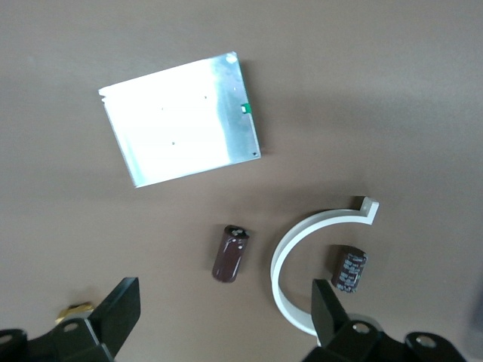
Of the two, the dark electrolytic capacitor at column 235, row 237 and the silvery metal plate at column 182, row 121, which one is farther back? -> The dark electrolytic capacitor lies farther out.
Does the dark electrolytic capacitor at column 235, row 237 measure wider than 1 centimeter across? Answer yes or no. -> yes
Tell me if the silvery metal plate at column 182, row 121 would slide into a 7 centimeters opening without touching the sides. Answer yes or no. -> no
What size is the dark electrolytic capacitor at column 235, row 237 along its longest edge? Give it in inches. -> Somewhere around 2.6 inches.
